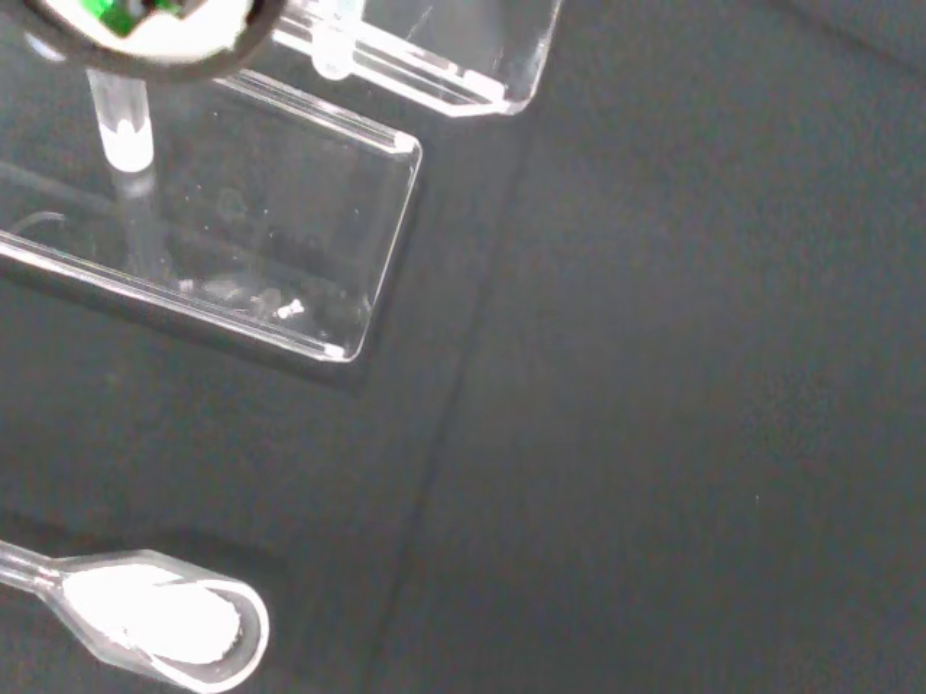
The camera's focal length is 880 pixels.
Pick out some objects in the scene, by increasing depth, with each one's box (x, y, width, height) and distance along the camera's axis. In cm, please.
clear plastic tray: [275, 0, 288, 117], 15.4 cm
clear plastic tube: [0, 541, 61, 52], 27.5 cm
clear plastic scoop: [0, 542, 269, 152], 28.0 cm
clear plastic tray: [0, 27, 421, 334], 32.9 cm

